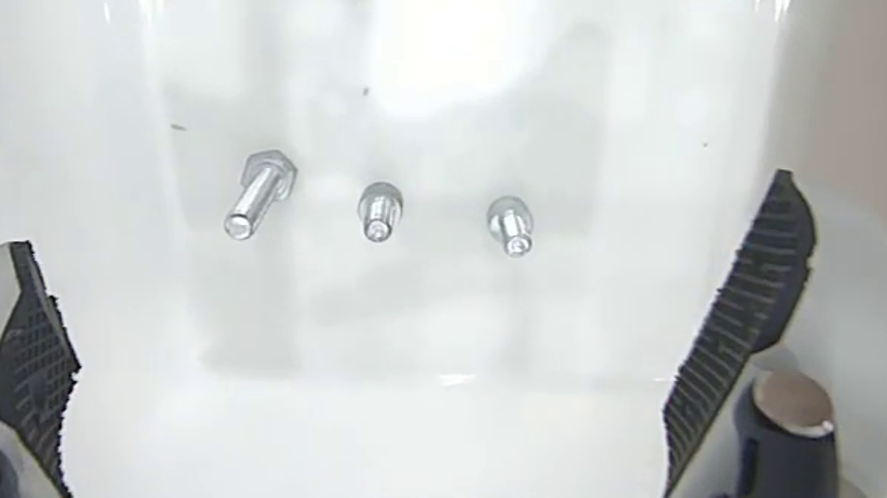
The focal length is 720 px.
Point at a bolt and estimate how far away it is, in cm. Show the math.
Position in the image: (267, 180)
Opposite edges: (246, 239), (277, 152)
Size in pixels = sqrt((277 - 246)^2 + (239 - 152)^2) = 92 px
Physical size ≈ 2.6 cm
Distance = focal length * physical size / size in pixels = 720 * 2.6 / 92 = 20.3 cm
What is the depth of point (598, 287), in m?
0.219
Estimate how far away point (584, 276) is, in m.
0.217
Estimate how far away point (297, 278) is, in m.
0.220
